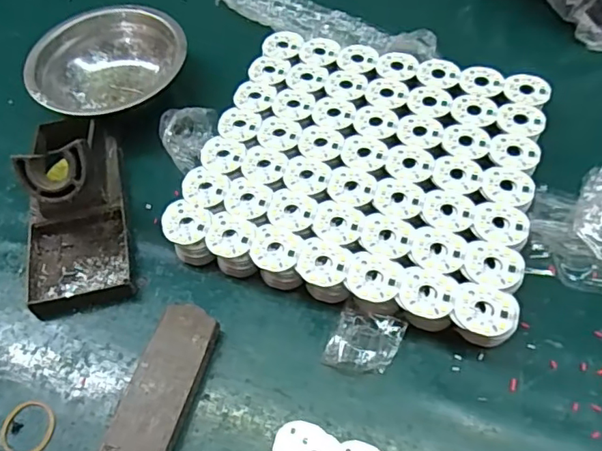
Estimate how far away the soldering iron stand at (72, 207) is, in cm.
36.9
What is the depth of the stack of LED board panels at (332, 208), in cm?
37.7
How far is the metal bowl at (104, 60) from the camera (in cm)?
45.3
